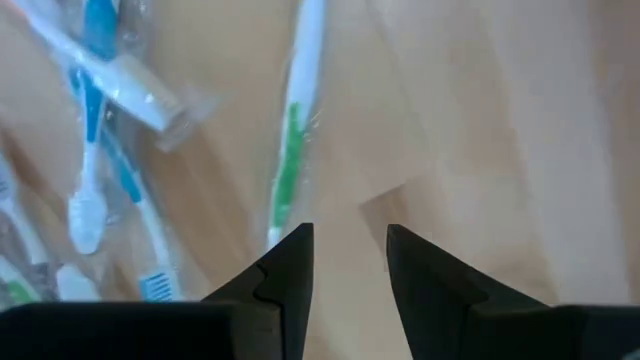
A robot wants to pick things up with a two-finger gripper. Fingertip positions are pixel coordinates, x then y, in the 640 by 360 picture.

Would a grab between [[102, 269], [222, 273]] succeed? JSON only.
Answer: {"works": false, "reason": "blocked"}

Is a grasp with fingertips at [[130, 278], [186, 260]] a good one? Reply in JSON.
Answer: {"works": true}

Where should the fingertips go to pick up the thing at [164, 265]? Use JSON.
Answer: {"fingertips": [[132, 290], [196, 267]]}

